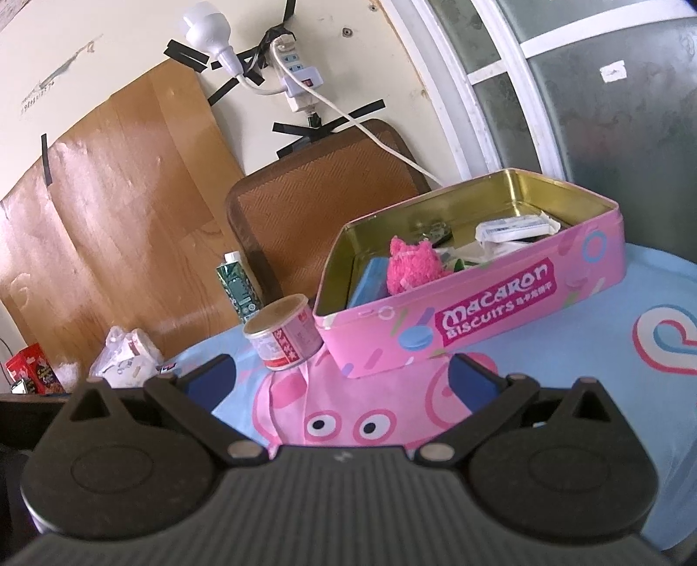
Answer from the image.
### From the camera, how far is the spot at 284,229 (cm)? Reply in plain English.
The spot at 284,229 sits about 57.5 centimetres away.

### the depth at the spot at 403,41 (cm)? Reply in plain English.
The depth is 52.3 centimetres.

### Depth estimate for the spot at 160,151, please. Use cm. Reply in plain English.
It's about 49.8 centimetres away.

### Could you check which is nearer to the camera, the spot at 150,246 or the spot at 442,267? Reply in plain English.
The spot at 442,267 is closer to the camera.

### Tell me the distance from the viewpoint to the spot at 150,357. Use cm. Reply in plain English.
49.2 centimetres.

